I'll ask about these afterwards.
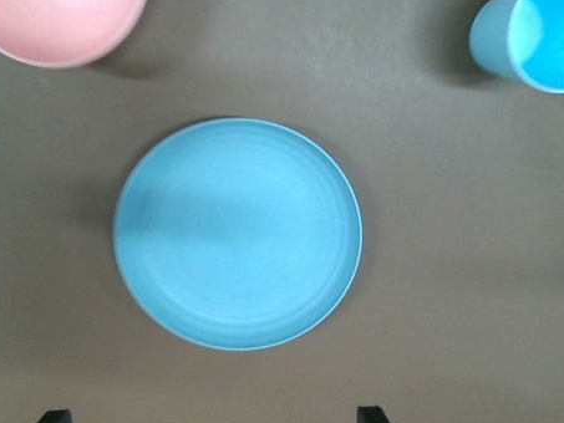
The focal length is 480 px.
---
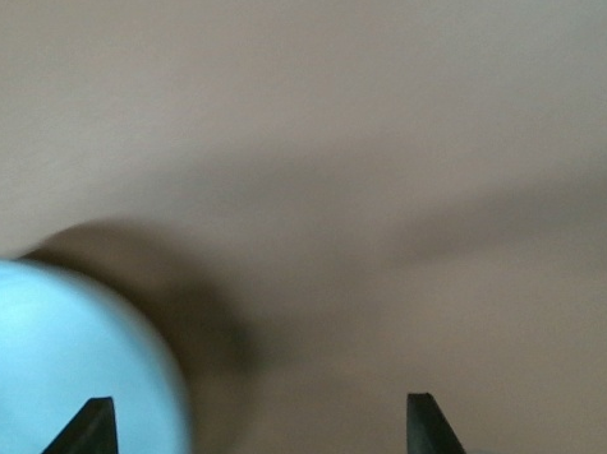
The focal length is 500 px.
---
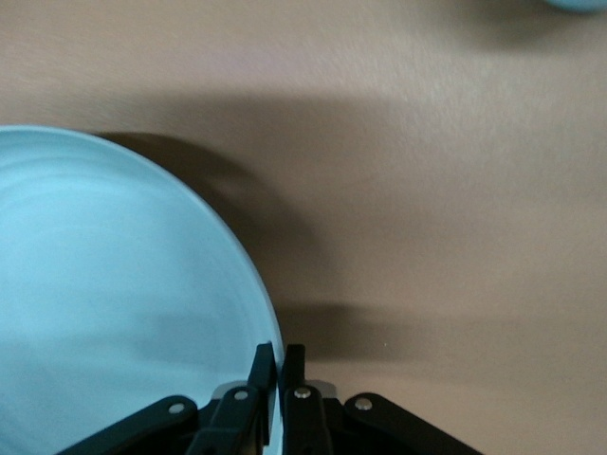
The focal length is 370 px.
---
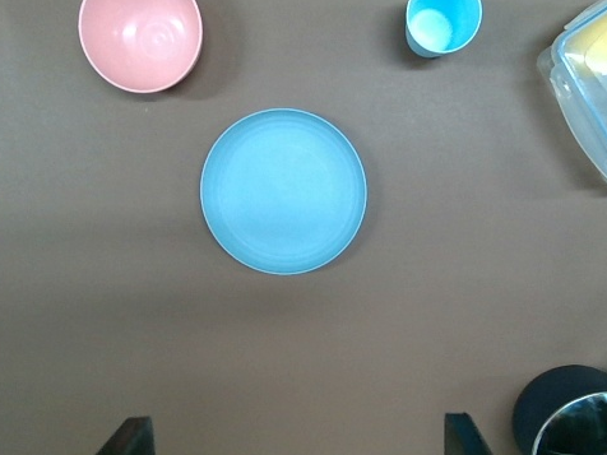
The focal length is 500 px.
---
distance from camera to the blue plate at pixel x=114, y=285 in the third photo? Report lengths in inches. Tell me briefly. Around 6.5 inches.
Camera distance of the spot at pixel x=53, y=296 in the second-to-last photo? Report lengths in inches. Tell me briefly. Close to 6.7 inches.
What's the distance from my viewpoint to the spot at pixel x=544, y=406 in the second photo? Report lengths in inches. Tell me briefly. The depth is 11.2 inches.
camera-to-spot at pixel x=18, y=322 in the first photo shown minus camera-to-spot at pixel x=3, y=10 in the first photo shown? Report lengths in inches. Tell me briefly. 3.6 inches, approximately.
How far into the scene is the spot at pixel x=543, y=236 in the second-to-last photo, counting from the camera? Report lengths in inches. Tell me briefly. Depth: 5.9 inches.
